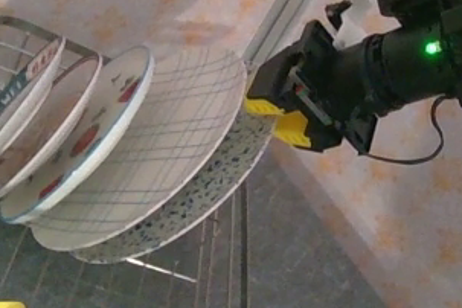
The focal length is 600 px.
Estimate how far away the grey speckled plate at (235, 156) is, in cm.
50.3
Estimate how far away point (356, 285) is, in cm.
76.6
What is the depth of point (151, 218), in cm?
48.6
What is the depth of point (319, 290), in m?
0.727
